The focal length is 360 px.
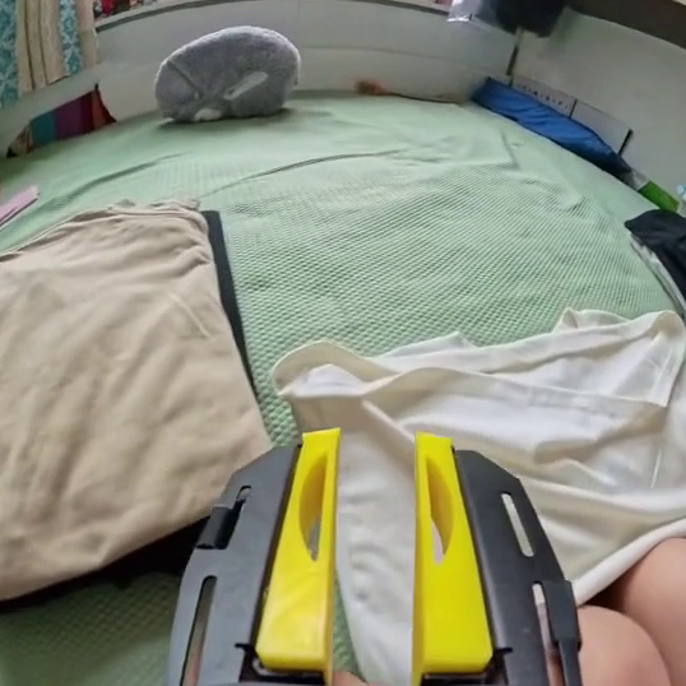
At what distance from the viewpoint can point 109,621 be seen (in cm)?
18.5

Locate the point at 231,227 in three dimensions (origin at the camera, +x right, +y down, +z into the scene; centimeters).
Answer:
(-16.3, -17.6, 52.4)

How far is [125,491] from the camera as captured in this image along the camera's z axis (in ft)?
0.663

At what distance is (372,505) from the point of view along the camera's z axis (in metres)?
0.263

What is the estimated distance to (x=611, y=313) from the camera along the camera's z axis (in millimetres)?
442

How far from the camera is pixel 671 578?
0.588 feet

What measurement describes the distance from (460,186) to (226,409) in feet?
2.124

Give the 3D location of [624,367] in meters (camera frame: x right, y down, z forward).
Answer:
(0.357, 0.007, 0.374)

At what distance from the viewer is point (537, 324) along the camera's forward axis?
16.34 inches

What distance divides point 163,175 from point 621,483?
3.145 ft

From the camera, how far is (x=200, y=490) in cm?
20.9

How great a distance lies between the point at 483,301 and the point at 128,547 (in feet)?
1.457

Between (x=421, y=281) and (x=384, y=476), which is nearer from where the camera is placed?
(x=384, y=476)

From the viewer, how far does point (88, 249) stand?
34.9 centimetres

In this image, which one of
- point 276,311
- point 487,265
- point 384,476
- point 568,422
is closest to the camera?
point 384,476

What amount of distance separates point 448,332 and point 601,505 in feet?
0.805

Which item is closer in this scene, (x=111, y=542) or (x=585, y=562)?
(x=111, y=542)

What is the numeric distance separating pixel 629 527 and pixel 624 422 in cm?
11.9

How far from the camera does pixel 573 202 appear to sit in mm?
735

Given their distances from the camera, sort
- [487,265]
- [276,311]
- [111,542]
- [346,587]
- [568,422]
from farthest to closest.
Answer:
[487,265] > [276,311] > [568,422] > [346,587] > [111,542]

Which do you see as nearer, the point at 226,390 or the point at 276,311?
the point at 226,390

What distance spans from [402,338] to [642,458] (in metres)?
0.302

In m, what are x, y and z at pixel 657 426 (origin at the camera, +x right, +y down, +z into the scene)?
(0.374, 0.071, 0.316)
